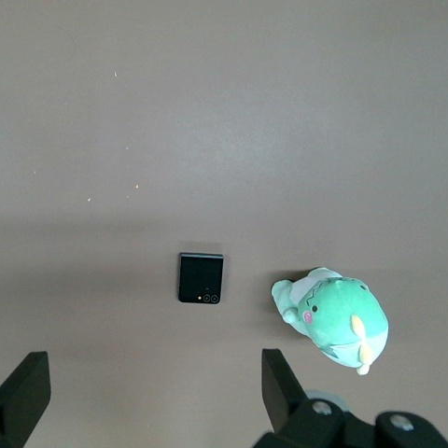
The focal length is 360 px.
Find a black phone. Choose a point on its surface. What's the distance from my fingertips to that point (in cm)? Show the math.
Where the fingertips would meet: at (155, 356), depth ≈ 16.4 cm
Black phone: at (201, 270), depth ≈ 59.8 cm
Forward = object depth - fingertip depth = 59.8 - 16.4 = 43.4 cm
Right of the fingertips ≈ 4.6 cm
Down from the fingertips ≈ 1.4 cm
Straight-line distance = √(forward² + right² + down²) = √(43.4² + 4.6² + 1.4²) = 43.7 cm
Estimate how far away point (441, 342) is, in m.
0.625
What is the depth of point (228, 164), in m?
0.585
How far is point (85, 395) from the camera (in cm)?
63.9
